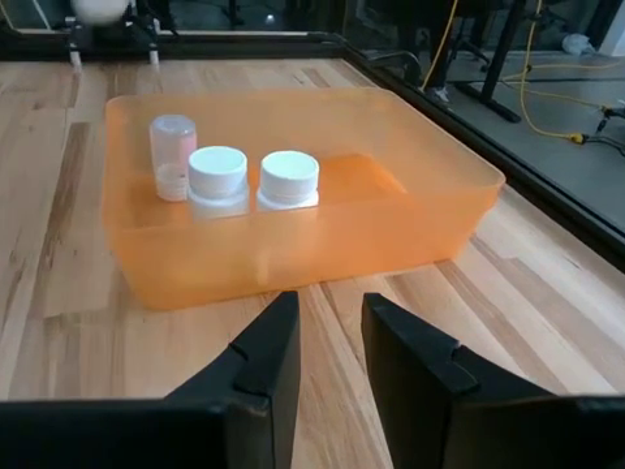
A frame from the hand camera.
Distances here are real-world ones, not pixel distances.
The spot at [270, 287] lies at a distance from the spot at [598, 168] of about 273 centimeters.
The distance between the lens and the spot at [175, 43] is 65 centimeters.
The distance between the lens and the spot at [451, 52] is 332 centimeters.
